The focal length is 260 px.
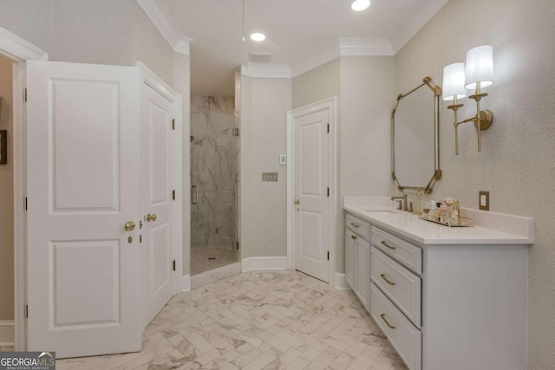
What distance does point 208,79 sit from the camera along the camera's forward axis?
3.93m

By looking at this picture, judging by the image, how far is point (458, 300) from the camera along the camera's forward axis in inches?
54.1

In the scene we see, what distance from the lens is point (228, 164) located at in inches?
179

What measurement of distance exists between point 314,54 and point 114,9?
80.9 inches

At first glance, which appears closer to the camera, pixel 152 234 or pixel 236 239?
pixel 152 234

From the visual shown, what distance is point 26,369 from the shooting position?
160 centimetres

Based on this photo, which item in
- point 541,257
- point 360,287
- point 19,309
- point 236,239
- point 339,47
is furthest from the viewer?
point 236,239

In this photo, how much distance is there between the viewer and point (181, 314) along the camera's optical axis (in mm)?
2336

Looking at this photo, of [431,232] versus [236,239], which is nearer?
[431,232]

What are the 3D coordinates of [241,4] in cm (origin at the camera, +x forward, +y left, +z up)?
(224, 31, 157)

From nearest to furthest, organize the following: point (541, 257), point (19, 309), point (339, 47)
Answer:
point (541, 257), point (19, 309), point (339, 47)

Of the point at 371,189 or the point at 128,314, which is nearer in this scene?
the point at 128,314

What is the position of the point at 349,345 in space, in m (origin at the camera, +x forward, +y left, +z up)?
(1.90, -0.53, -1.19)

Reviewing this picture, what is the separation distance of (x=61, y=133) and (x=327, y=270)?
278 cm

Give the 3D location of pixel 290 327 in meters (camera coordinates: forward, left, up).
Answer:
(2.12, -0.10, -1.18)

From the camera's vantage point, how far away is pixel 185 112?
9.10 ft

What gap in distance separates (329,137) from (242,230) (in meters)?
1.62

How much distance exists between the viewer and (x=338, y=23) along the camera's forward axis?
2.51 metres

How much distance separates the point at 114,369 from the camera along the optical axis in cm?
165

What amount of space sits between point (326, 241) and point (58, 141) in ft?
8.62

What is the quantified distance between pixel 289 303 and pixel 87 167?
207 cm

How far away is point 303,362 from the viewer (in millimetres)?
1720

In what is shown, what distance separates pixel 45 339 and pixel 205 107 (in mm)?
3922
